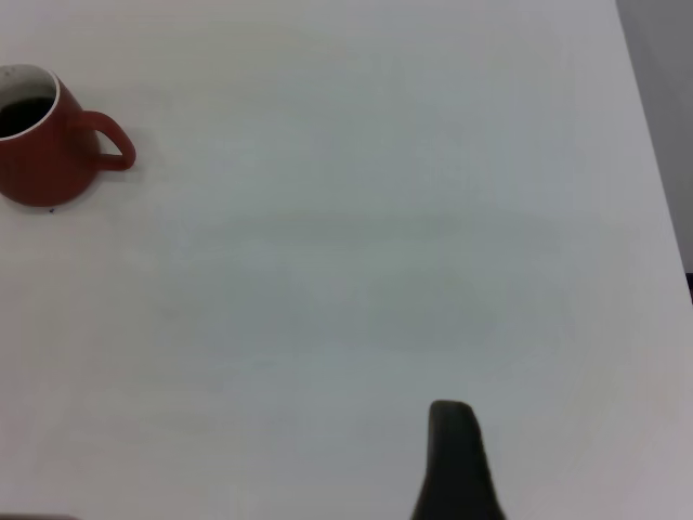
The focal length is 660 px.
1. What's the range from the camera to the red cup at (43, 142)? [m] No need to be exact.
0.50 m.
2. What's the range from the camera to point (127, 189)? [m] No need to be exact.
0.57 m.
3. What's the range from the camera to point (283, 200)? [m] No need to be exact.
0.57 m.
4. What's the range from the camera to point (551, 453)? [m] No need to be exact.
0.47 m.
